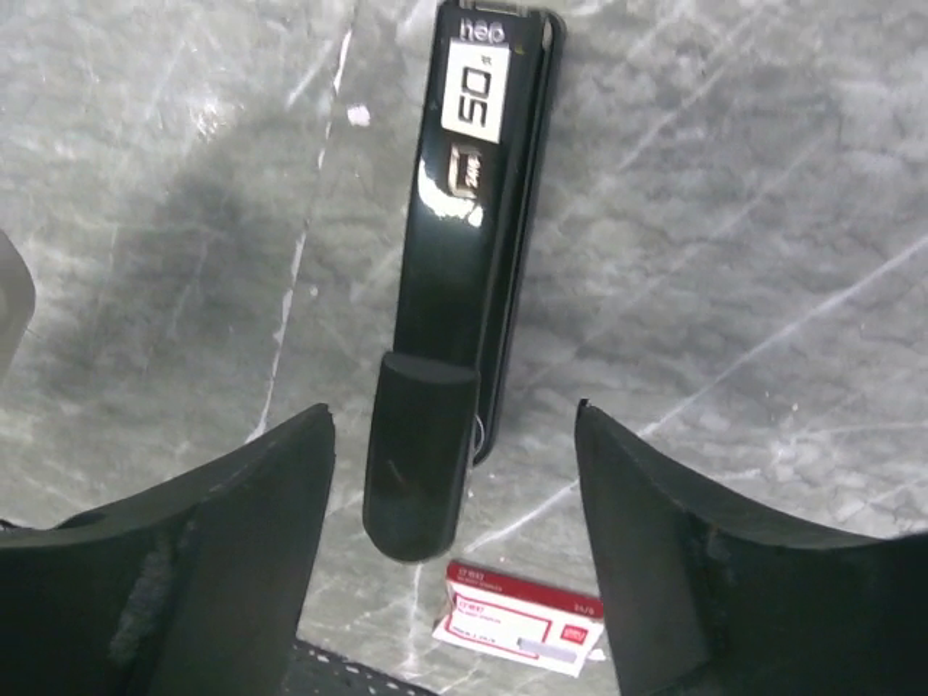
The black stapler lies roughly 9 cm from the fingertips.
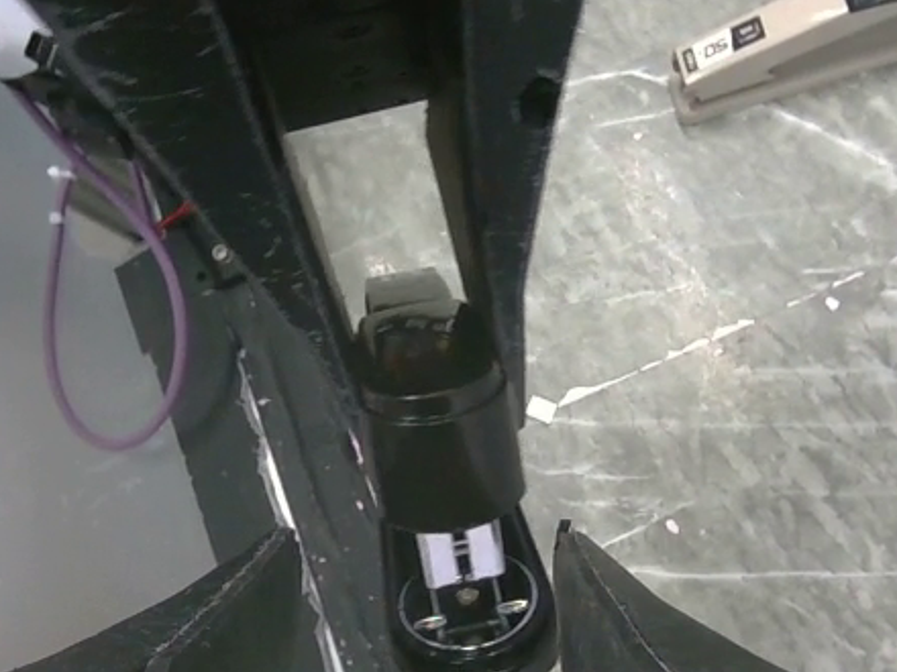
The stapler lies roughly 39 cm from the fingertips.
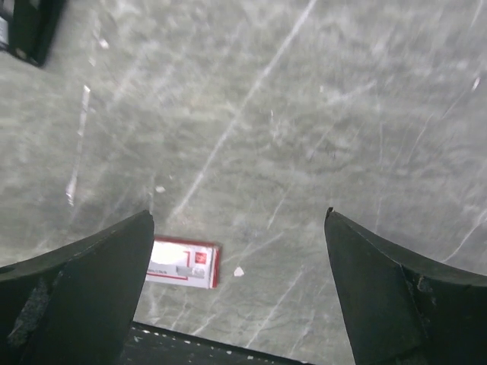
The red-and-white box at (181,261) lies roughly 14 cm from the fingertips.
